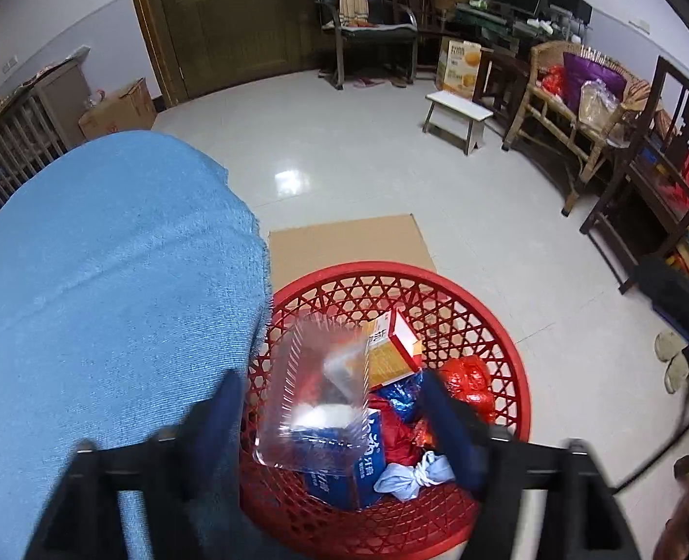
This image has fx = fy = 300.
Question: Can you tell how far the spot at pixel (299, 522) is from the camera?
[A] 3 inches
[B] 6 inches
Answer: [B]

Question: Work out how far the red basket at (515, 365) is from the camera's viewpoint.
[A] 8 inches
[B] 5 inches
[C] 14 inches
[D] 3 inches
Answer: [A]

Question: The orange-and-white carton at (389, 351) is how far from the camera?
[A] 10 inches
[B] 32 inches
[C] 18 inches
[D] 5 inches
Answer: [A]

